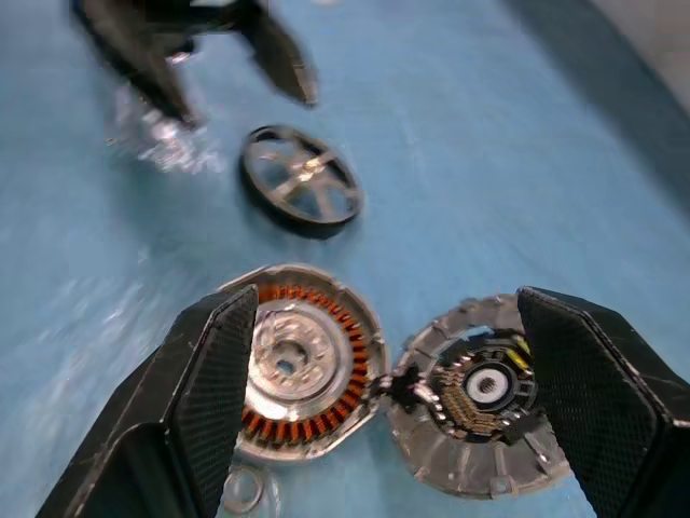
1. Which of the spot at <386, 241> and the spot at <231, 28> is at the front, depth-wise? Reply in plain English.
The closer one is the spot at <231, 28>.
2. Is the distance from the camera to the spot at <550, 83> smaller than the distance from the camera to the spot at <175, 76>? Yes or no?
No
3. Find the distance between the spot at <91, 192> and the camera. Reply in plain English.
25.1 cm from the camera.
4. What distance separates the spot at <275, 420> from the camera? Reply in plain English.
I'd estimate 19.2 cm.
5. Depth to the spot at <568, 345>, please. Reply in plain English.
I'd say 8.2 cm.
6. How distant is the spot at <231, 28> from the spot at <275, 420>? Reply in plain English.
That's roughly 20.5 cm.
